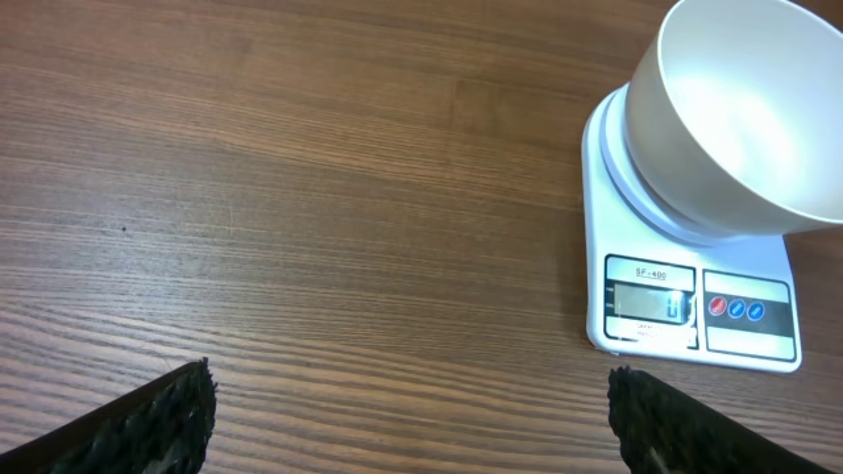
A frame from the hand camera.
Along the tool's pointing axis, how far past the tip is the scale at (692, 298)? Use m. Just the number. 0.168
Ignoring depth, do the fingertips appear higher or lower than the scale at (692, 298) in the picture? lower
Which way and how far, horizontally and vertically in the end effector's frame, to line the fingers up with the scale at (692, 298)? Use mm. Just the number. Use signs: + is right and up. (181, -89)
